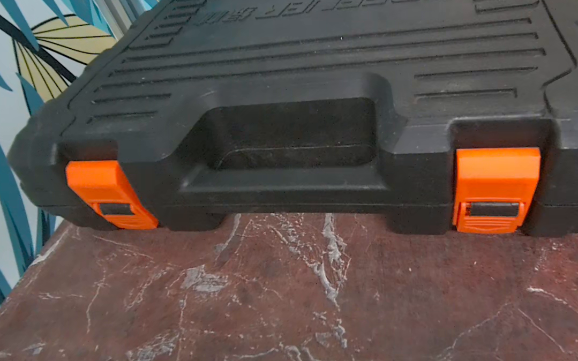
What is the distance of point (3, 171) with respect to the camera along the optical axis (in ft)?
1.127

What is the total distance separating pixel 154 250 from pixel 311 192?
132mm

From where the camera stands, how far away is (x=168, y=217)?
0.798ft

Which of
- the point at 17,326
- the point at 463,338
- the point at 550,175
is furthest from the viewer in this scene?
the point at 17,326

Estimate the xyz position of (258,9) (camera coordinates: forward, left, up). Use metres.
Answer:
(0.306, 0.022, 0.132)

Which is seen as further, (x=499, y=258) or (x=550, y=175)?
(x=499, y=258)

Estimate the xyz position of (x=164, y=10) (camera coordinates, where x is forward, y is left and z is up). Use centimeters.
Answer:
(35.1, 10.9, 14.5)

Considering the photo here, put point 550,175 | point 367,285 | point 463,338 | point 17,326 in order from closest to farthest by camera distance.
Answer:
point 550,175, point 463,338, point 367,285, point 17,326

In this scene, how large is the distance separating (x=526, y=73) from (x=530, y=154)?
44 millimetres

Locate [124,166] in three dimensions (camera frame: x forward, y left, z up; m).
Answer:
(0.220, 0.090, 0.007)

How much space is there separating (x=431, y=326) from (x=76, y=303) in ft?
0.727

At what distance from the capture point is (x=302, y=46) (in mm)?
241

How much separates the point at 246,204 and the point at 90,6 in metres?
0.352

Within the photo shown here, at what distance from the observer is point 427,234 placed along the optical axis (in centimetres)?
21.0

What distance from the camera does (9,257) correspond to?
0.344m

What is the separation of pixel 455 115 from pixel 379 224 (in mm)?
89

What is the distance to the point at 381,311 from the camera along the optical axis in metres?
0.189

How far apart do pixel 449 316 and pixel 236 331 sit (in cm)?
11.7

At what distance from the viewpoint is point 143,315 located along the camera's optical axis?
233mm

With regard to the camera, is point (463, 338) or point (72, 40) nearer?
point (463, 338)

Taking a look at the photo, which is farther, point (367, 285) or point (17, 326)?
point (17, 326)

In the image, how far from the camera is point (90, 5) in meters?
0.439

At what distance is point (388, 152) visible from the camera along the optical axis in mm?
167
